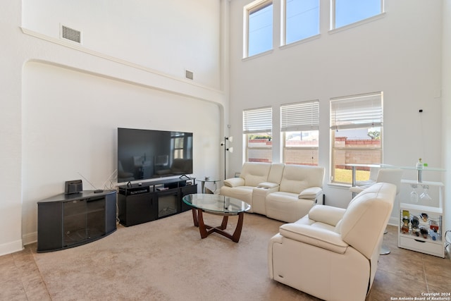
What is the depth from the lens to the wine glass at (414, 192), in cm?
270.5
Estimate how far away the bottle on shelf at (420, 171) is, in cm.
265.6
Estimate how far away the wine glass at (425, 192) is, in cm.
268.8
